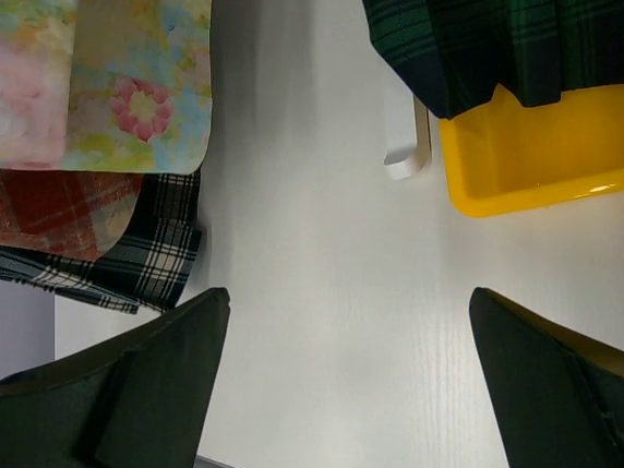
What left-right shift would put the TCP in line with the floral garment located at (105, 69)? Answer: 15.6 centimetres left
How much more forward travel do the fingers need to be level with the floral garment? Answer: 17.7 centimetres
